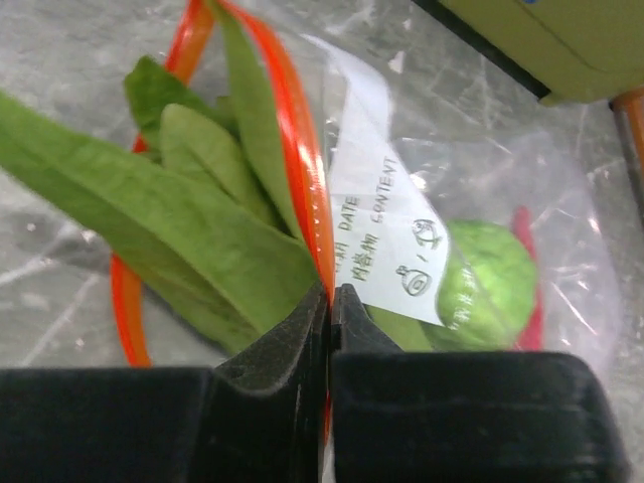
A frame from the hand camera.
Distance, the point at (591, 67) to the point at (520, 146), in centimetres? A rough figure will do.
7 cm
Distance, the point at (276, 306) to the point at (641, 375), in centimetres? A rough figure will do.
40 cm
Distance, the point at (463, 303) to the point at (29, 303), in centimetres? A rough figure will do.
17 cm
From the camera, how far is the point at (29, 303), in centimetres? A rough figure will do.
18 cm
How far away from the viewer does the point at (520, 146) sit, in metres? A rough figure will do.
0.35 m
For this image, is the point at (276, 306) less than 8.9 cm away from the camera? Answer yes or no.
no
